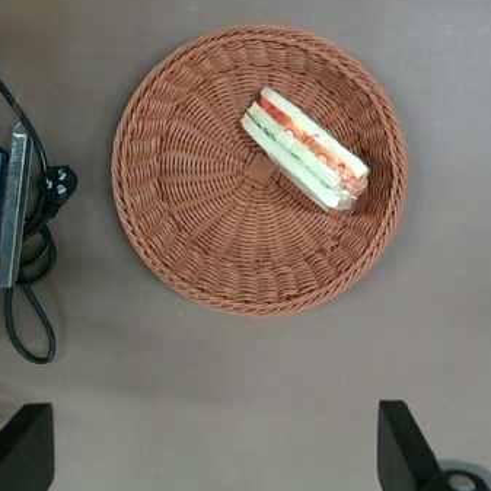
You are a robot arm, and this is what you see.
* **the basket @ [211, 219] real width (centimetres):** 29.0
